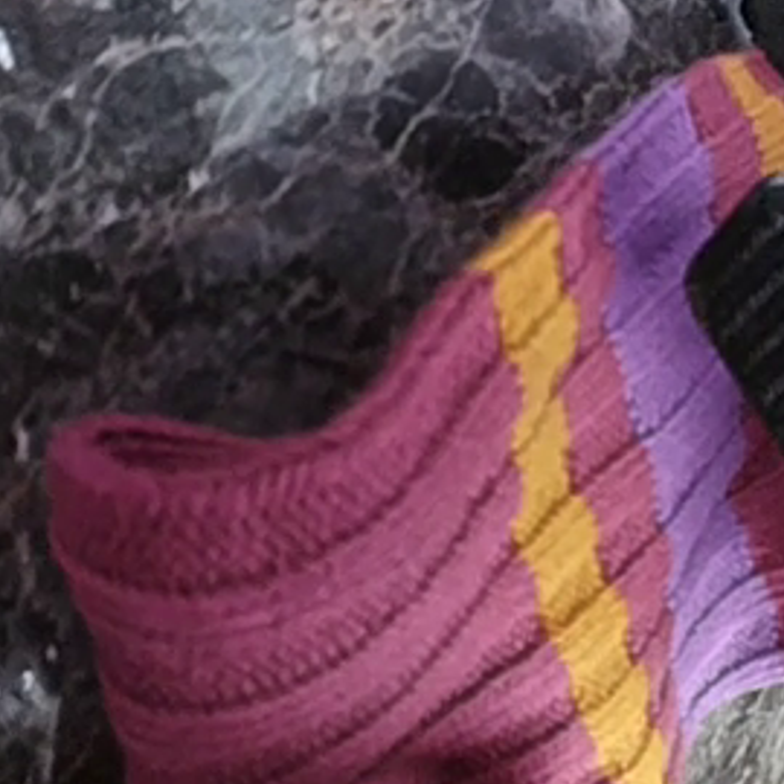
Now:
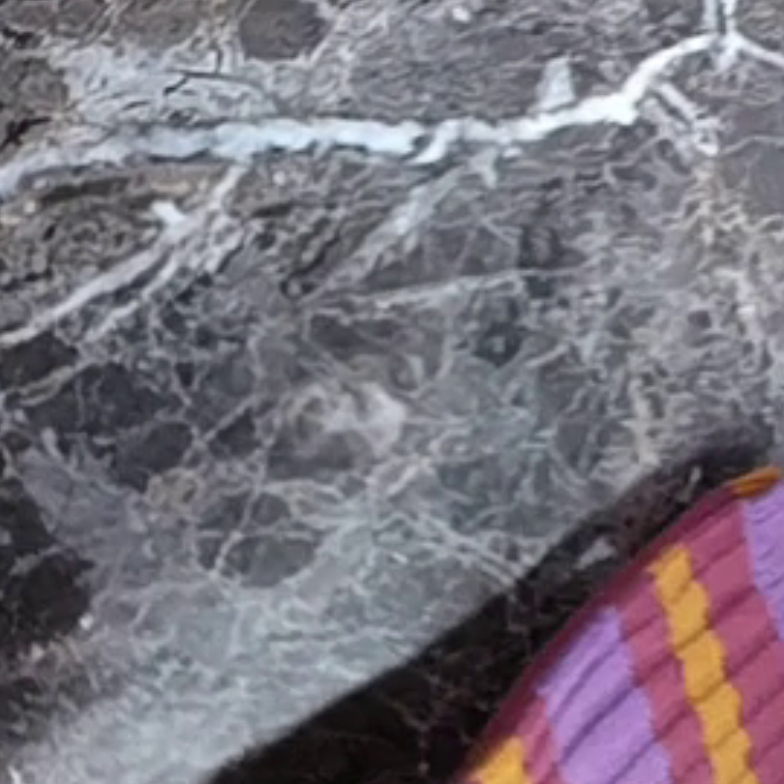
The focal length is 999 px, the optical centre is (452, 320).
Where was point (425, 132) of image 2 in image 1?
out of view
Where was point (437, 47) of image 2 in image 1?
out of view
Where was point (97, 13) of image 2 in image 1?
out of view
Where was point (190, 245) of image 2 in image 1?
out of view
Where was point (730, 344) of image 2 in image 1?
out of view
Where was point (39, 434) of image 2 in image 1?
out of view
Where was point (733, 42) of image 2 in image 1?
out of view
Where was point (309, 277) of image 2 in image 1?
out of view
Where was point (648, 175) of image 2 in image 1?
out of view
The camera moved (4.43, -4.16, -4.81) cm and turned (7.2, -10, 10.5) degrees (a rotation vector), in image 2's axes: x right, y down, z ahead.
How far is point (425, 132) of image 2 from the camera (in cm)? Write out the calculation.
Same point in image 1: out of view, so can't triangulate
Depth by eye: about 17.3 cm
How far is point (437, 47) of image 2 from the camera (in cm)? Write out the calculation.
Same point in image 1: out of view, so can't triangulate
Depth by eye: about 17.7 cm
